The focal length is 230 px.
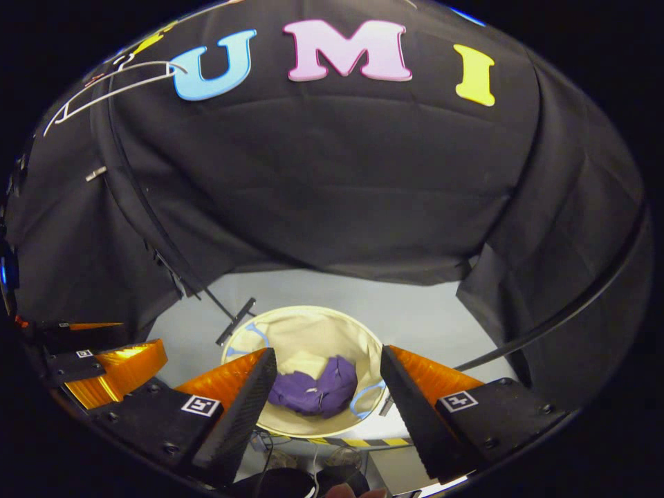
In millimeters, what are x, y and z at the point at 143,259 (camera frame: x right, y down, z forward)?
(-1026, 53, 886)

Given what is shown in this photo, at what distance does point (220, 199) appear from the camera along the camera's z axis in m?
0.79

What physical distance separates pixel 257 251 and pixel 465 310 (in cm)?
118.7

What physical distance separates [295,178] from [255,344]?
616mm

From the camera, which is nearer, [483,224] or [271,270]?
[483,224]

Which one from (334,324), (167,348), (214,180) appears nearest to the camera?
(334,324)

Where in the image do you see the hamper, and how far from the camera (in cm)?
[296, 326], 60.6 cm

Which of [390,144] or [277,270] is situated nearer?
[390,144]

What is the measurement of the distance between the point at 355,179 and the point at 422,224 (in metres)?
0.38

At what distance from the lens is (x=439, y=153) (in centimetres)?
61.7

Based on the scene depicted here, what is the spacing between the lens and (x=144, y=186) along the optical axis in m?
0.66

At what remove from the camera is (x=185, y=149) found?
596 mm

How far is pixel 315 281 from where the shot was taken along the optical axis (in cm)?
117.4

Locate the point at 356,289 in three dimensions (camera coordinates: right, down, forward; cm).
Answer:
(13.0, 24.0, 113.9)

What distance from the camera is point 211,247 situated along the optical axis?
99.0 cm

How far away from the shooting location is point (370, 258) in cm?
106.9

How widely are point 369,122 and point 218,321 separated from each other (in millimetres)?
1159

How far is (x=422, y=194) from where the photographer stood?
0.77 m
